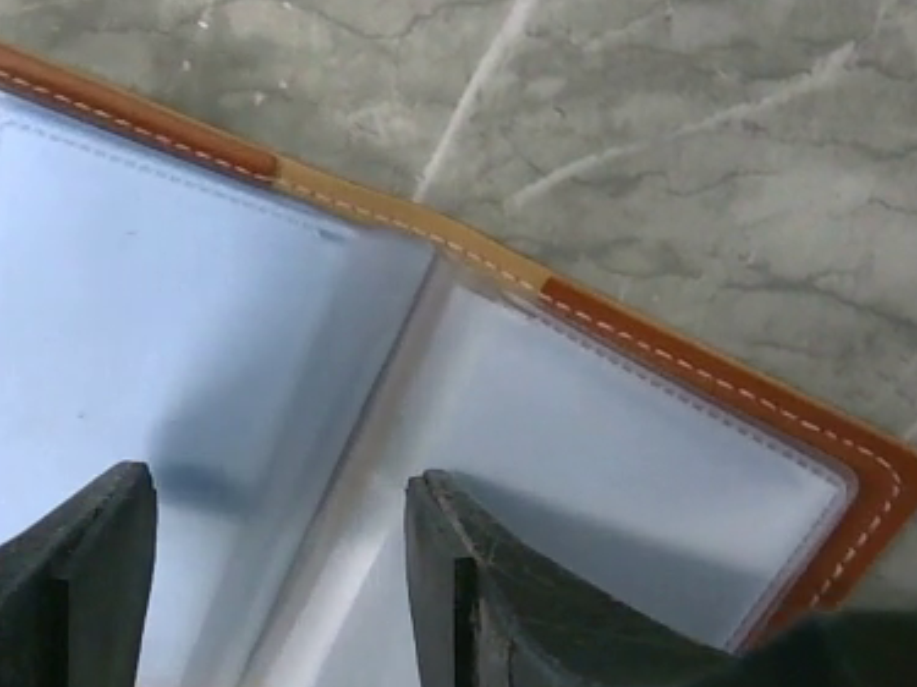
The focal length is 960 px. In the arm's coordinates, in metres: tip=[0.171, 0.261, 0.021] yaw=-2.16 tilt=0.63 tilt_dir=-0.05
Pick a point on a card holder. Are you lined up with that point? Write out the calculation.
Card holder: at (103, 350)
Spot straight below the gripper: (313, 458)
Offset right in the image ≈ -0.032 m
Offset up in the image ≈ 0.017 m
Image right, in the arm's axes = (cos(yaw), sin(yaw)) = (cos(-2.16), sin(-2.16)) = (-0.556, -0.831)
Image up, in the arm's axes = (-sin(yaw), cos(yaw)) = (0.831, -0.556)
Move = offset right * image right + offset up * image up = -0.032 * (-0.556, -0.831) + 0.017 * (0.831, -0.556) = (0.032, 0.017) m
Goal = tip + move = (0.171, 0.261) + (0.032, 0.017) = (0.203, 0.278) m
Length of the move = sqrt(0.032^2 + 0.017^2) = 0.036 m
Lined up (within 0.02 m)? 0.036 >= 0.02, so no
